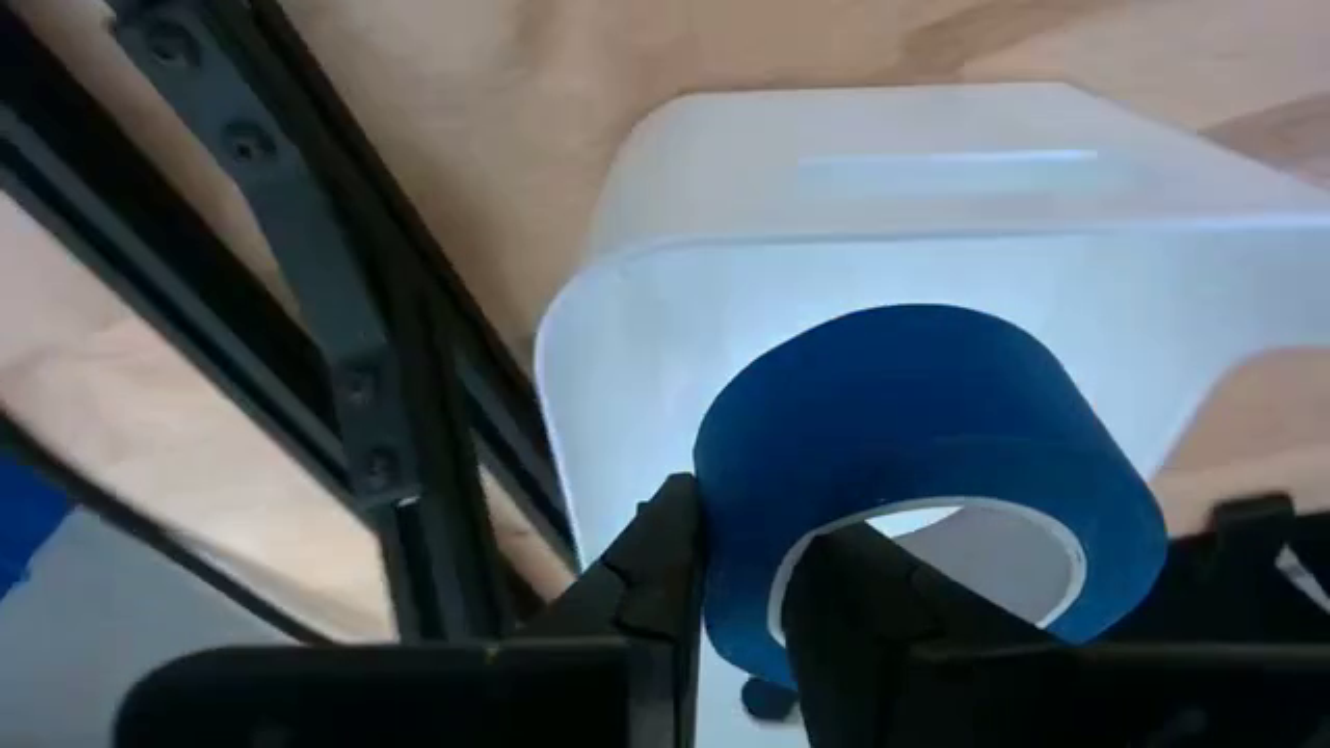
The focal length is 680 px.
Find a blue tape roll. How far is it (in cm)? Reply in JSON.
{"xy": [911, 404], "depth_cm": 8.3}
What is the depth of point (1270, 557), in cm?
26.7
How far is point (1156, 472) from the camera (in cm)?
24.7
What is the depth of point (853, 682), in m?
0.07
